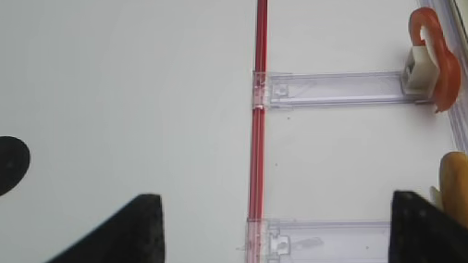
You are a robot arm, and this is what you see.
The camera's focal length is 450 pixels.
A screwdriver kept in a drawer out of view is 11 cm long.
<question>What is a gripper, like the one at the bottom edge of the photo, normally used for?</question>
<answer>It is used for grasping and holding objects.</answer>
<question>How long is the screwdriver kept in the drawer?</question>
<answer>11 cm</answer>
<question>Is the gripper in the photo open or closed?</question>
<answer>The gripper is open.</answer>
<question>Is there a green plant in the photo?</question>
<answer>No, there is no green plant in view.</answer>
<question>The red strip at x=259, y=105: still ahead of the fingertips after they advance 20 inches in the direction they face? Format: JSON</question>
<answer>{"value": false}</answer>
